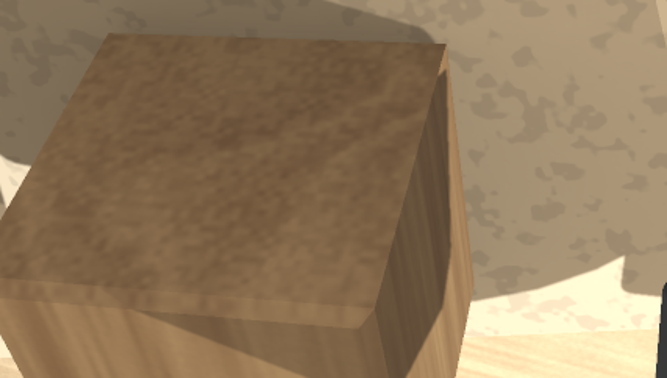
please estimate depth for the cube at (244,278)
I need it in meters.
The cube at (244,278) is at a depth of 0.103 m.
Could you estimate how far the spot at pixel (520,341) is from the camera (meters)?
From where the picture was taken, the spot at pixel (520,341) is about 0.193 m away.
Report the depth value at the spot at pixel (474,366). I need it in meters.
The spot at pixel (474,366) sits 0.201 m from the camera.
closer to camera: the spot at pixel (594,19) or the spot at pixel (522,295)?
The spot at pixel (594,19) and the spot at pixel (522,295) differ in depth, and the closer of them is the spot at pixel (594,19).
